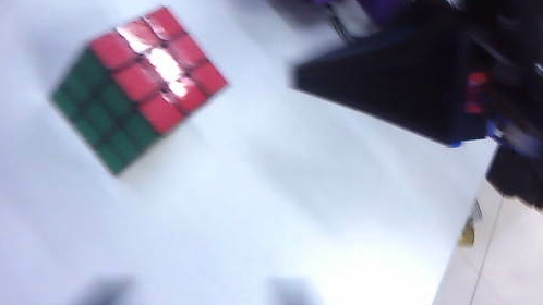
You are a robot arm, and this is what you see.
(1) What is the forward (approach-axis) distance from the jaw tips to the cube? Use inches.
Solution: 5.6 inches.
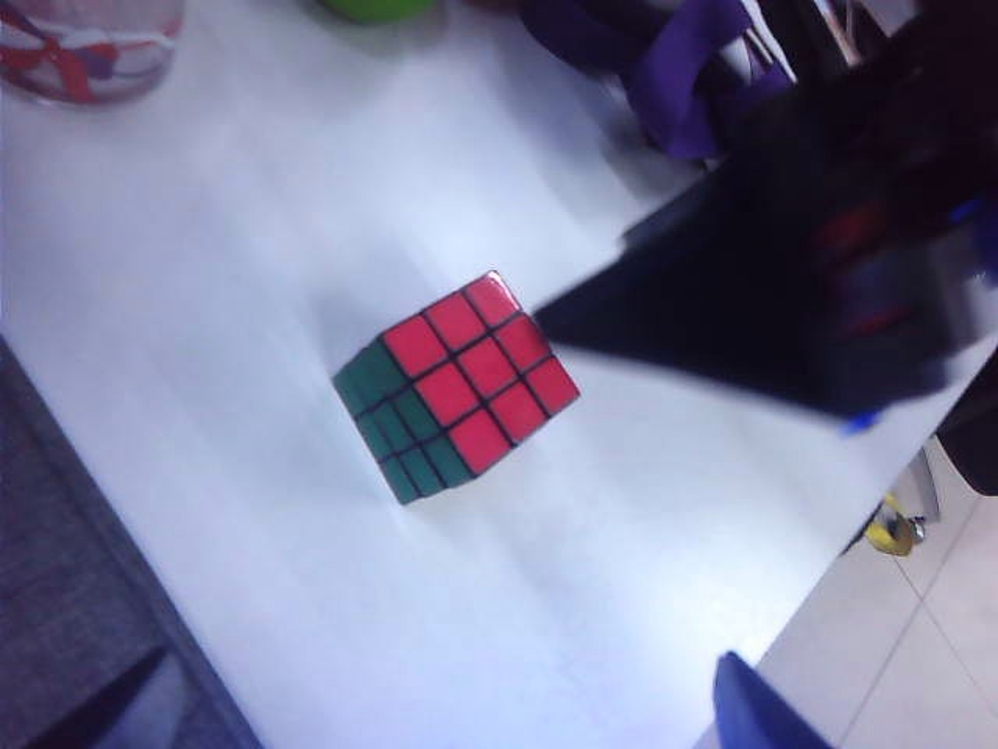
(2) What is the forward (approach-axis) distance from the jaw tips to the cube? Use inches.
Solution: 5.5 inches.
